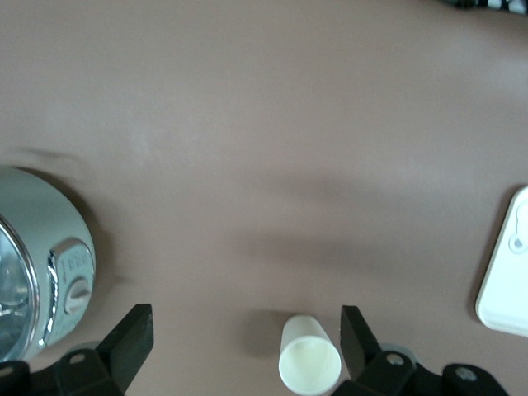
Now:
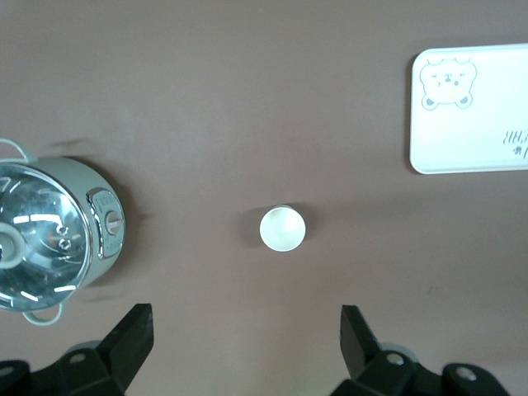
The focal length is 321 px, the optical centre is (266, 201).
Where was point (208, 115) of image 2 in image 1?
[250, 178]
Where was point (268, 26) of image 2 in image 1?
[361, 94]
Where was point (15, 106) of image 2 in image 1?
out of view
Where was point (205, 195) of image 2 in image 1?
[213, 276]
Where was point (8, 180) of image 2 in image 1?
out of view
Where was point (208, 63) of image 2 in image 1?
[272, 112]
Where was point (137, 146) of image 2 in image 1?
[142, 187]
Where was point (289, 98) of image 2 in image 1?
[358, 188]
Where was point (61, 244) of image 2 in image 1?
out of view
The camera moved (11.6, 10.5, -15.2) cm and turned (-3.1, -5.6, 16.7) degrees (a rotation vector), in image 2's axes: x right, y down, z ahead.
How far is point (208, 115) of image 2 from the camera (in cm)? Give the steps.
Match in image 1: (250, 178)
Lens distortion: small
Corrected for the turn = (250, 178) rotated by (3.1, 5.6, -16.7) degrees = (272, 162)
Parallax in x = 272 - 208 = 64 px
Pixels from centre = 272 - 266 = 6 px
Depth = (focal length * move right - pixels from centre * move ahead) / parallax = (321 * 11.6 - 6 * (-15.2)) / 64 = (3723.6 - (-91.2)) / 64 = 3814.8 / 64 = 59.6 cm
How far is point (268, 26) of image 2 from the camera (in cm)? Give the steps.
Match in image 1: (361, 94)
Lens distortion: small
Corrected for the turn = (361, 94) rotated by (3.1, 5.6, -16.7) degrees = (359, 42)
Parallax in x = 359 - 268 = 91 px
Pixels from centre = 359 - 266 = 93 px
Depth = (focal length * move right - pixels from centre * move ahead) / parallax = (321 * 11.6 - 93 * (-15.2)) / 91 = (3723.6 - (-1413.6)) / 91 = 5137.2 / 91 = 56.5 cm
